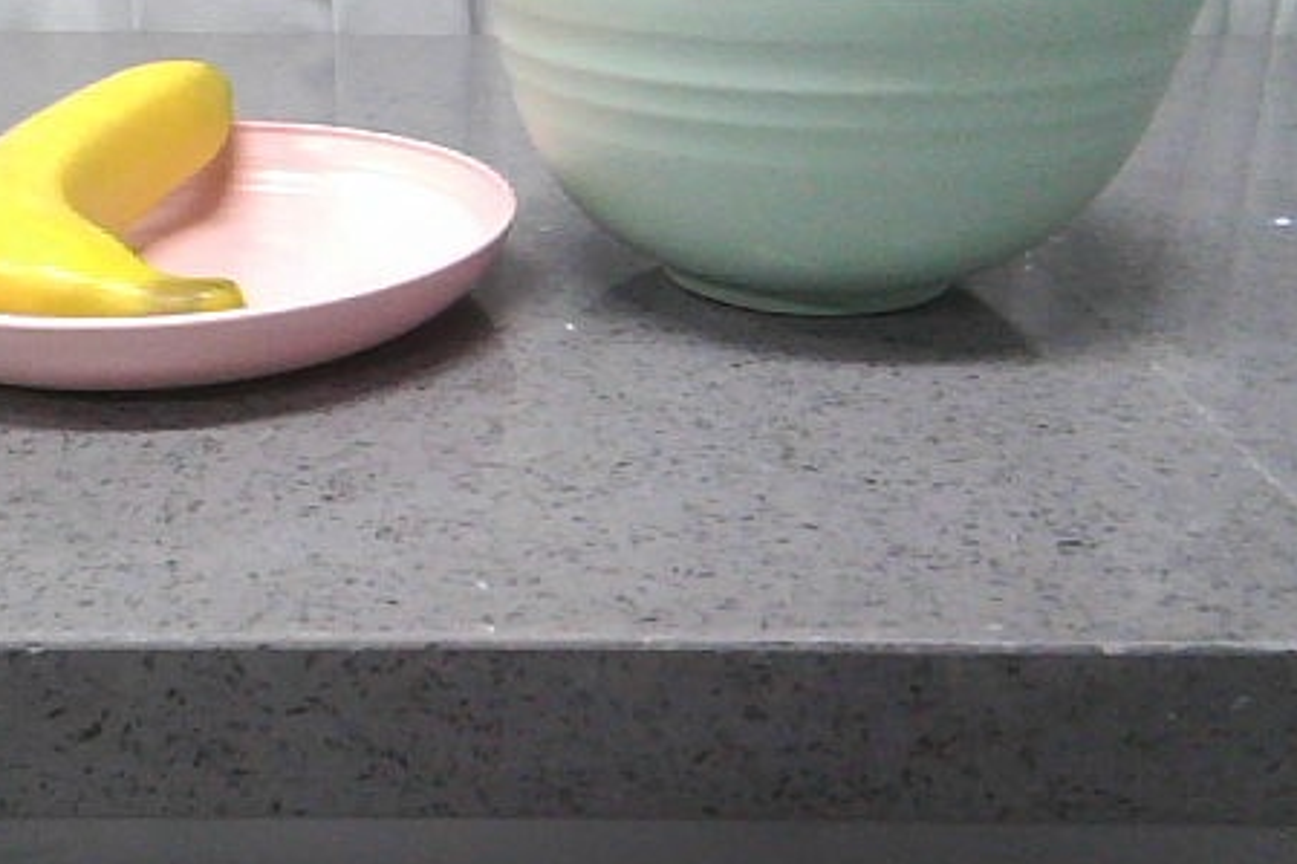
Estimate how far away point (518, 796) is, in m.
0.264
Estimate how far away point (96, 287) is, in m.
0.324
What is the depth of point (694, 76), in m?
0.330
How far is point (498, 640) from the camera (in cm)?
25.3
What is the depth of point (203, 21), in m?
0.836
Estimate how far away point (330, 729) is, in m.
0.259
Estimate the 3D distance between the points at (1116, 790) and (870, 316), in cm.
16.3
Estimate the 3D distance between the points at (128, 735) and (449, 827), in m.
0.071
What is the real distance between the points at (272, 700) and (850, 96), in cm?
18.4
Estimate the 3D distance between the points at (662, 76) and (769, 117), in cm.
2.7
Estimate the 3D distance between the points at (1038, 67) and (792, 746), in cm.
16.9
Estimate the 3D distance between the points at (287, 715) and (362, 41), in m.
0.647
